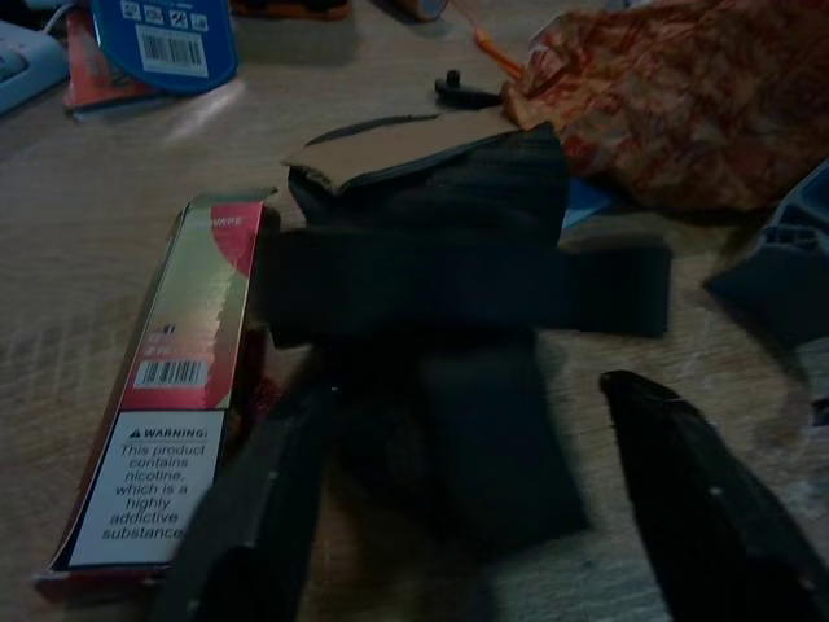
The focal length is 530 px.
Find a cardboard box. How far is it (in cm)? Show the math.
Pixel: (176, 415)
Edges: (118, 378), (244, 428)
Span in pixels = sqrt((244 - 118)^2 + (428 - 378)^2) = 136 px
Real span: about 3.7 cm
Distance from the camera = focal length * real span / span in pixels = 530 * 3.7 / 136 = 14.4 cm
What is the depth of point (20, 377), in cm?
16.9
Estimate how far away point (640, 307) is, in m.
0.113
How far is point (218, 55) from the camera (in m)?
0.284
